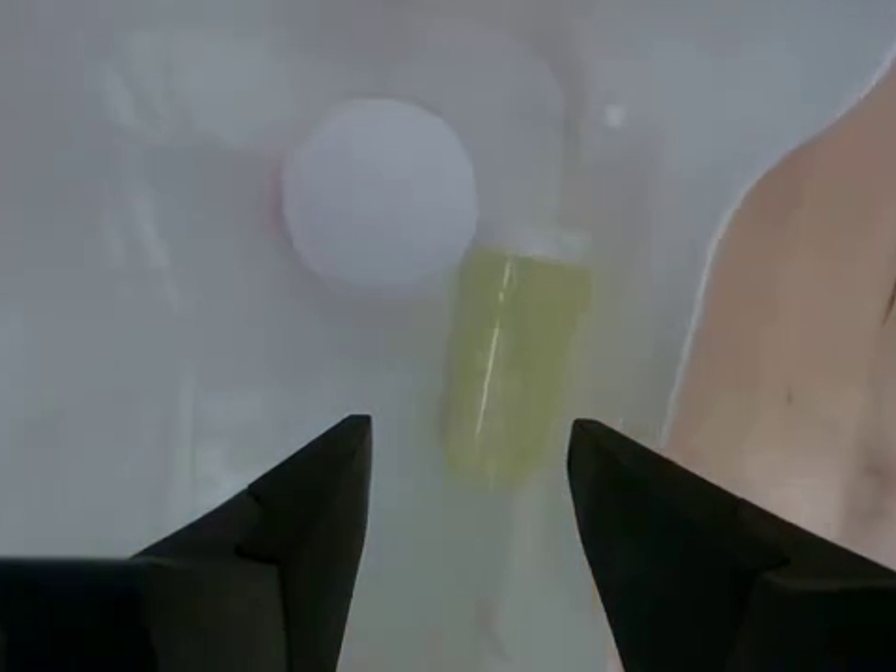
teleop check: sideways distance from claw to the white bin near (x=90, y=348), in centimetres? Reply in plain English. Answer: The sideways correction needed to align the end effector with the white bin near (x=90, y=348) is 8.4cm to the left.
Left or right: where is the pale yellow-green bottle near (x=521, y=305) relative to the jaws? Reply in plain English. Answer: For alignment with the pale yellow-green bottle near (x=521, y=305), the direction of travel is right.
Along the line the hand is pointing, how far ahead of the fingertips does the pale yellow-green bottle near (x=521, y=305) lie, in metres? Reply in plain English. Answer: Along the gripper's pointing direction, the pale yellow-green bottle near (x=521, y=305) lies ahead of the fingertips by 0.059m.
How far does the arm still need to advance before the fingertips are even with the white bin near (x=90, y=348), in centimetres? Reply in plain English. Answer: Moving straight along its axis, the tool tip reaches the level of the white bin near (x=90, y=348) after 3.0cm.
